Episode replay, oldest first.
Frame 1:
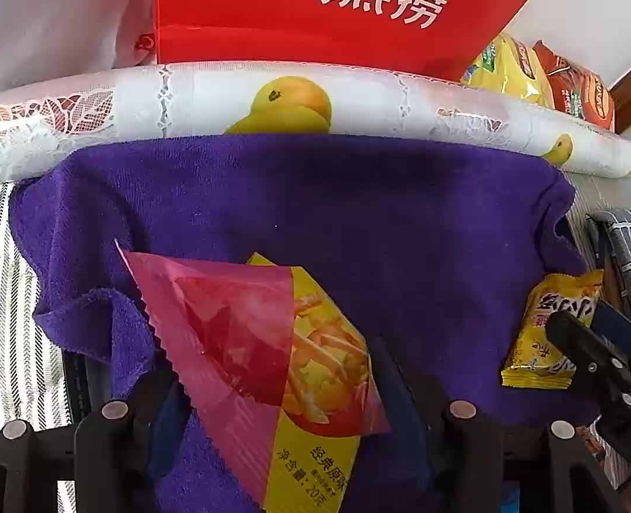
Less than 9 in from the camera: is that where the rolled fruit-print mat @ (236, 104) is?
Yes.

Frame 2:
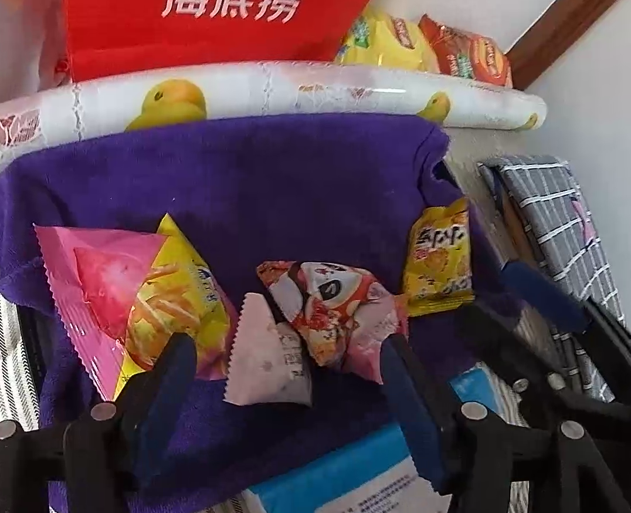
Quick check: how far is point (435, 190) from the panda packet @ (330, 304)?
6.3 in.

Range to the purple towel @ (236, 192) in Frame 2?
9.4 in.

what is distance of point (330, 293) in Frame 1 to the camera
7.4 in.

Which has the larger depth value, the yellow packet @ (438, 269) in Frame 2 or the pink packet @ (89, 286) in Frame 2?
The yellow packet.

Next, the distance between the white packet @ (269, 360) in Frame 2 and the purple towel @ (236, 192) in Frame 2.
4.9 in.

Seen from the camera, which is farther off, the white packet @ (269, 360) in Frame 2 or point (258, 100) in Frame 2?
Point (258, 100) in Frame 2.

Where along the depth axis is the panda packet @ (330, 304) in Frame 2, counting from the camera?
7.7 in.

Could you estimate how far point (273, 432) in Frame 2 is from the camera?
7.1 in.

